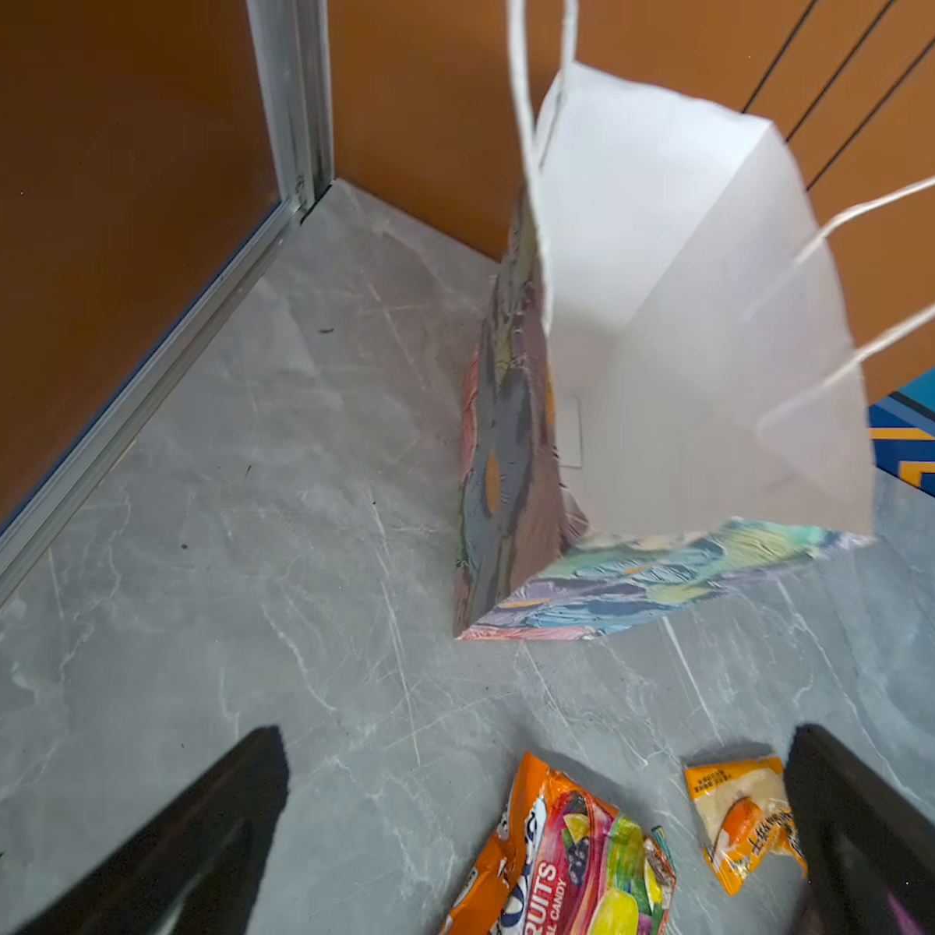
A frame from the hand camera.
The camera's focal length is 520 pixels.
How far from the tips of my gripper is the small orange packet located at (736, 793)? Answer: 37.2 cm
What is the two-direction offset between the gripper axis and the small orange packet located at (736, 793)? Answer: right by 14.4 cm, down by 29.3 cm
